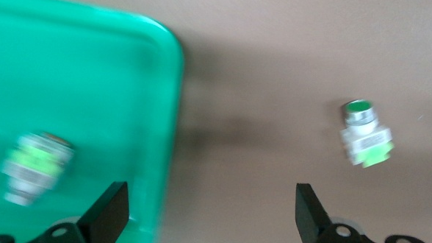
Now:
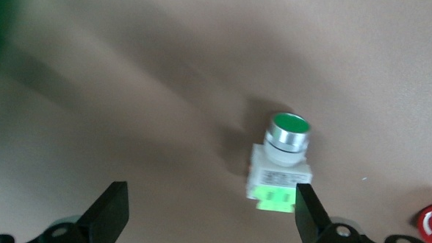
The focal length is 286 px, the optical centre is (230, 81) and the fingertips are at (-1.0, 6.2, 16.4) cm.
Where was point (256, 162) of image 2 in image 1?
[349, 140]
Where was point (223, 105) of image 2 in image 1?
[311, 116]
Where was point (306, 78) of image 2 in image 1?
[352, 76]
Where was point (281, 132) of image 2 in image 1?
[355, 115]
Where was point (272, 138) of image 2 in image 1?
[351, 121]
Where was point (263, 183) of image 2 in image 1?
[361, 149]
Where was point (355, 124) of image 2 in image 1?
[396, 86]
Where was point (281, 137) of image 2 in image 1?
[356, 117]
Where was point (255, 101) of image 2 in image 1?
[328, 104]
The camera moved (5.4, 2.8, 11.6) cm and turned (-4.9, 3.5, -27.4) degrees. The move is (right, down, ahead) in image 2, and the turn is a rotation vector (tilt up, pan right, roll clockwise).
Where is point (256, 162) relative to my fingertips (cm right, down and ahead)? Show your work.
In image 1: (349, 140)
Lens distortion: small
With the camera's turn undone = (349, 140) rotated by (4.9, -3.5, 27.4) degrees = (294, 157)
Shift in x = 294 − 256 = 38 px
Pixels from centre = 294 − 230 = 64 px
Depth = (focal length × move right − pixels from centre × move ahead) ÷ shift = (286 × 5.4 − 64 × 11.6) ÷ 38 = (1544.4 − 742.4) ÷ 38 = 802 ÷ 38 = 21.1 cm
Right of the camera = (x − centre x) × depth ÷ focal length = (256 − 230) × 21.1 ÷ 286 = 1.9 cm
Down from the camera = (y − centre y) × depth ÷ focal length = (162 − 81) × 21.1 ÷ 286 = 6.0 cm
From the fingertips = (right, down, depth) − fingertips = (1.9, 6.0, 21.1) − (-1.0, 6.2, 16.4) = (2.9, -0.2, 4.7) cm
Is that point where the fingertips would close? no
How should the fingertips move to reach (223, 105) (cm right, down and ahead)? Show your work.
In image 1: (311, 116)
Lens distortion: small
With the camera's turn undone = (311, 116) rotated by (4.9, -3.5, 27.4) degrees = (273, 120)
Shift in x = 273 − 223 = 50 px
Pixels from centre = 273 − 230 = 43 px
Depth = (focal length × move right − pixels from centre × move ahead) ÷ shift = (286 × 5.4 − 43 × 11.6) ÷ 50 = (1544.4 − 498.8) ÷ 50 = 1045.6 ÷ 50 = 20.9 cm
Right of the camera = (x − centre x) × depth ÷ focal length = (223 − 230) × 20.9 ÷ 286 = -0.5 cm
Down from the camera = (y − centre y) × depth ÷ focal length = (105 − 81) × 20.9 ÷ 286 = 1.8 cm
From the fingertips = (right, down, depth) − fingertips = (-0.5, 1.8, 20.9) − (-1.0, 6.2, 16.4) = (0.5, -4.4, 4.5) cm
Is that point where the fingertips would close? no
